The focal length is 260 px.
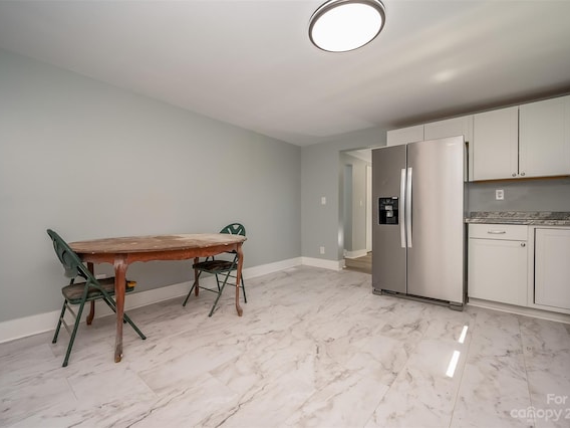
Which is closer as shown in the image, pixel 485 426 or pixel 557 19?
pixel 485 426

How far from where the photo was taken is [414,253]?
2941 mm

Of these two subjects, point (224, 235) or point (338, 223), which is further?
point (338, 223)

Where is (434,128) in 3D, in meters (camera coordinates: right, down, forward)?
(1.76, -1.02, 3.09)

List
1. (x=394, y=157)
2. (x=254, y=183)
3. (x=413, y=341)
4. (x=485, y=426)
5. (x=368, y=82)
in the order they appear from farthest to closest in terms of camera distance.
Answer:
(x=254, y=183)
(x=394, y=157)
(x=368, y=82)
(x=413, y=341)
(x=485, y=426)

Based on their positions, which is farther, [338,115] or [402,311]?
[338,115]

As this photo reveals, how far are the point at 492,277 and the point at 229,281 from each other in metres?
3.09

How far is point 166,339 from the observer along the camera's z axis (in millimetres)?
2048

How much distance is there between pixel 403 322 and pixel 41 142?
360 centimetres

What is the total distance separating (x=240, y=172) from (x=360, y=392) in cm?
308

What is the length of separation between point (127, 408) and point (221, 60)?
2.46 m

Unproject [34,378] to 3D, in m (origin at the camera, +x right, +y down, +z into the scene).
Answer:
(-1.56, 1.02, 1.55)

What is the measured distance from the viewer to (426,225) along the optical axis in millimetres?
2869

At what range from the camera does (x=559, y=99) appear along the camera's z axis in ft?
8.28

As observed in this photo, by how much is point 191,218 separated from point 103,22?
2.03 meters

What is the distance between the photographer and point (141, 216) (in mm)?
2730

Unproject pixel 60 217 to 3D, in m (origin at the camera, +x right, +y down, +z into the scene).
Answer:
(-2.00, 0.03, 2.21)

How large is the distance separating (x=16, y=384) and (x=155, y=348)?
2.49ft

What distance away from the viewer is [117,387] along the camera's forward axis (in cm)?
148

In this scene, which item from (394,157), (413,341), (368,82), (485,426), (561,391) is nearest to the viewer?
(485,426)

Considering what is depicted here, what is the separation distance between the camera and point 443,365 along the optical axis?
5.79 ft

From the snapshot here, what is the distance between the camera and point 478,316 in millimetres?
2586

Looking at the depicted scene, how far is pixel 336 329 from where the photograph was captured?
2.28 meters
